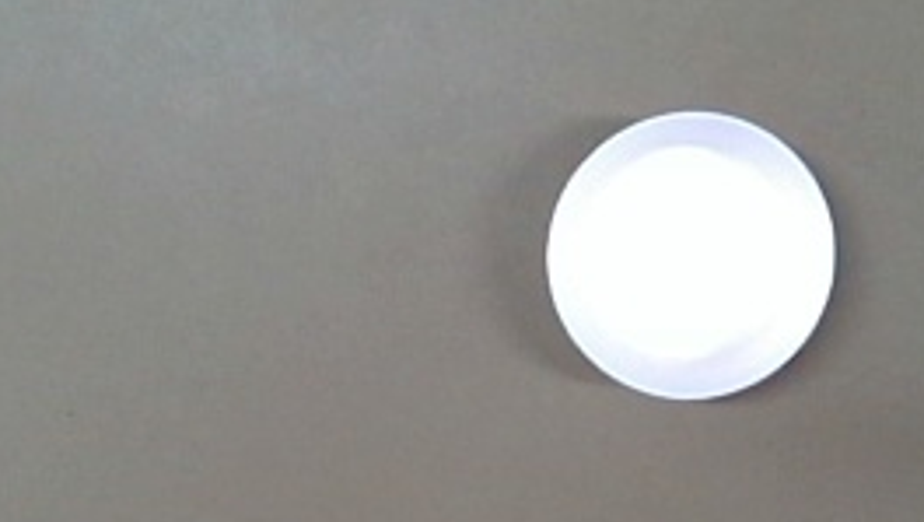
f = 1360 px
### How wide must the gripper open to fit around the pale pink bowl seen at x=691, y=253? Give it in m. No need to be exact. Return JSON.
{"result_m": 0.12}

